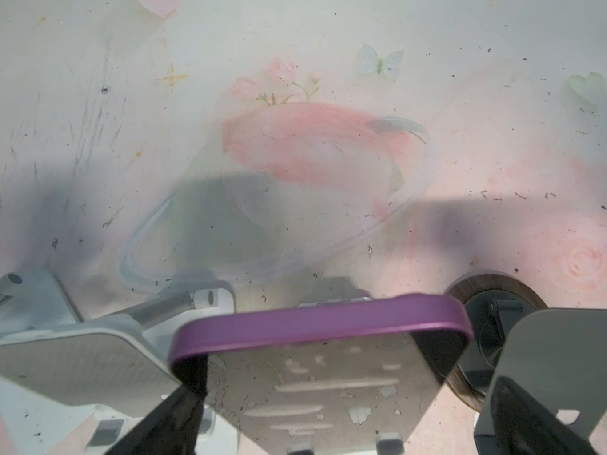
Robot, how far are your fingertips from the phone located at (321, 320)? around 43 millimetres
